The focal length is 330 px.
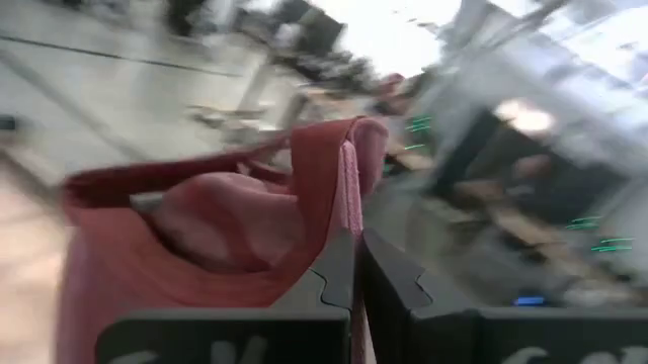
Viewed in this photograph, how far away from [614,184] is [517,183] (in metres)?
0.859

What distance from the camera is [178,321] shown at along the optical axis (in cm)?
3.5

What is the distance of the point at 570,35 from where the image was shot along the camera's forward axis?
3221mm

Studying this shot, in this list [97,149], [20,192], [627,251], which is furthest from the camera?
[627,251]

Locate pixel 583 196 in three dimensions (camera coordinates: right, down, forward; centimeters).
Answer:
(257.3, 13.1, 323.9)

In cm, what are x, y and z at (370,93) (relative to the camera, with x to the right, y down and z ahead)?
(48.0, -96.4, 351.9)

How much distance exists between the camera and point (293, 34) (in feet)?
11.123

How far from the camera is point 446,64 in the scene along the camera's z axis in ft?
11.590

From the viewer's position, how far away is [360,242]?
0.309 ft

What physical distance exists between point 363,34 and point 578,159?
255.2 centimetres

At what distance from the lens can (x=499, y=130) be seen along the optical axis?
3475mm

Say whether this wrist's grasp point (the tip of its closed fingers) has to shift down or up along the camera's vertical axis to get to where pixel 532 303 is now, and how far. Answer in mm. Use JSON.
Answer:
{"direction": "down", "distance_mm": 1034}

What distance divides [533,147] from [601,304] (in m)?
1.556

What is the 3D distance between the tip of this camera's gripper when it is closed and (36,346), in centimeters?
40.1

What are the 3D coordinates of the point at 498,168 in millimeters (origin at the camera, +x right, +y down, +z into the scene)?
(1837, -161, 3466)

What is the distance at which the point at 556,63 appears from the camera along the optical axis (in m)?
3.312

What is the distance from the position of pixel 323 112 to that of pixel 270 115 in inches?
32.47

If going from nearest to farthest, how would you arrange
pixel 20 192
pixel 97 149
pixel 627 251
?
pixel 20 192 < pixel 97 149 < pixel 627 251

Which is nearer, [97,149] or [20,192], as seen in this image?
[20,192]

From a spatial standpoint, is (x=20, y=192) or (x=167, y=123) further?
(x=167, y=123)

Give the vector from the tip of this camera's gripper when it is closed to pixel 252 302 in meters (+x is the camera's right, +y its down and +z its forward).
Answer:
(-0.040, 0.029, 0.022)

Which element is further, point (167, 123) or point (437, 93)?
point (437, 93)

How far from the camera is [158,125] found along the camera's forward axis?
2.776 m

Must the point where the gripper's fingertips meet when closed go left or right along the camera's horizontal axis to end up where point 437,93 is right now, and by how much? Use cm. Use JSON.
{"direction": "right", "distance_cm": 121.9}

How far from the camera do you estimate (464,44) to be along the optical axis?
11.443 ft

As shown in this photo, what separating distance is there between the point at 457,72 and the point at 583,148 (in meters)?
1.472

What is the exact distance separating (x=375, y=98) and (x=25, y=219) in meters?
3.377
